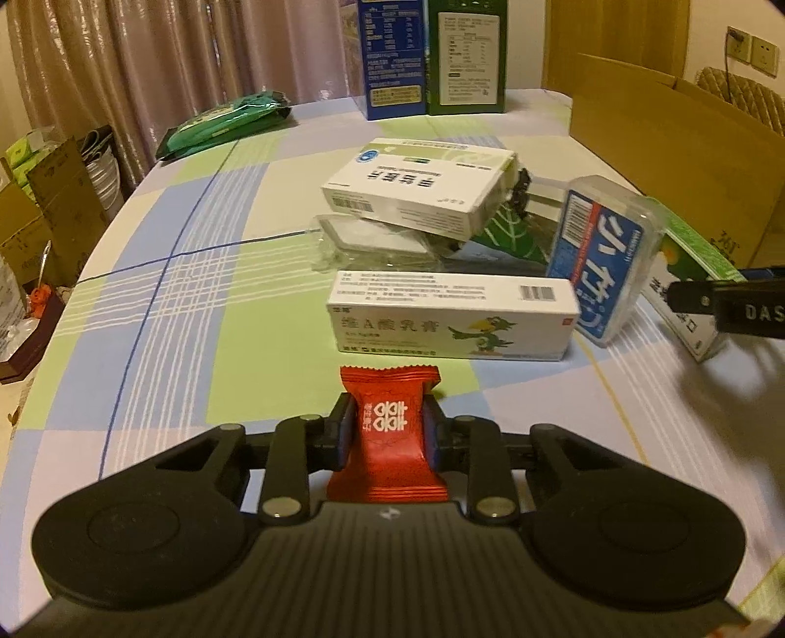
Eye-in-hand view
Prompt: Identify the blue label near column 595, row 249 and give its position relative to the camera as x, y, z in cm, using the axes x right, y down, z forward.
Response: (10.6, -3.4, 16.6)

Prompt: What would the coordinates of the green wipes pack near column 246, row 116 be in the camera's reference frame (x right, y down, z forward), in cm?
Response: (-21.5, -29.8, 46.1)

Prompt: Write the position of the red candy packet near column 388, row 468 relative to the camera as x, y, z, in cm, using the axes x right, y down, z forward.
Response: (-0.1, 5.4, 12.2)

